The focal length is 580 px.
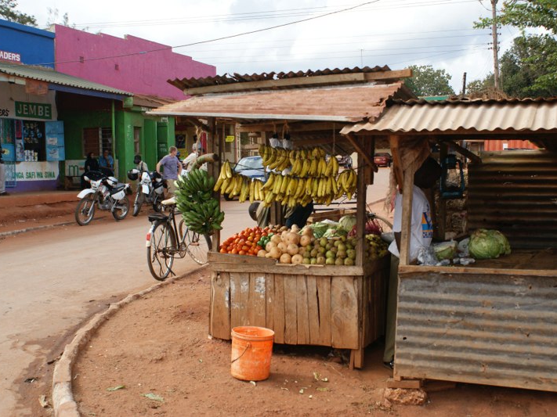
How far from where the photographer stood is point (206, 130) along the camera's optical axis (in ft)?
21.6

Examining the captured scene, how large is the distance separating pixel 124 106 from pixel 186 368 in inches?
605

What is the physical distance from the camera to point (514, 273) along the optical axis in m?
4.77

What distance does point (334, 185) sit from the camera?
19.1 feet

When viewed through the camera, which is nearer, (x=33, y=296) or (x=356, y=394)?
(x=356, y=394)

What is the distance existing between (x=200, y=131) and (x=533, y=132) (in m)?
3.67

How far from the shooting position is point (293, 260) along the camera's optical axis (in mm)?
5873

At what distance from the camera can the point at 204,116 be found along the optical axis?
6075 millimetres

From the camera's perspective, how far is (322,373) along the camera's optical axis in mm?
5614

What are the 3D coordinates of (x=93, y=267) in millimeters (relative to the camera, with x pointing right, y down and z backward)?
(-3171, 1008, -10002)

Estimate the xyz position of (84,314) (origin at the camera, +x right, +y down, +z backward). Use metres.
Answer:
(-2.45, 1.35, -7.39)

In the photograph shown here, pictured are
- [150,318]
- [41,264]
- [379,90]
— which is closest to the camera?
[379,90]

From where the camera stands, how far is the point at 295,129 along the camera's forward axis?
6.66 metres

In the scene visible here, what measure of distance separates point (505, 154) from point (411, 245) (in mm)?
3311

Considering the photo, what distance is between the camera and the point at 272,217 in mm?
8441

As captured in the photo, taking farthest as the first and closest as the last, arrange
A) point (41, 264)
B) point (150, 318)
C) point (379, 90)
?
point (41, 264) → point (150, 318) → point (379, 90)

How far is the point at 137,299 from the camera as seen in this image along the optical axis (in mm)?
8032

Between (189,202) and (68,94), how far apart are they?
15.6m

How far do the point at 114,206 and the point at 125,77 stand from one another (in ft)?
33.7

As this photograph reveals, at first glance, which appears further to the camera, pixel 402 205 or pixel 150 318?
pixel 150 318

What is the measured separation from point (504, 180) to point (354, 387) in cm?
392

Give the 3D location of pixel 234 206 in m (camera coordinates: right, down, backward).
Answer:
(-1.50, -0.05, -19.91)
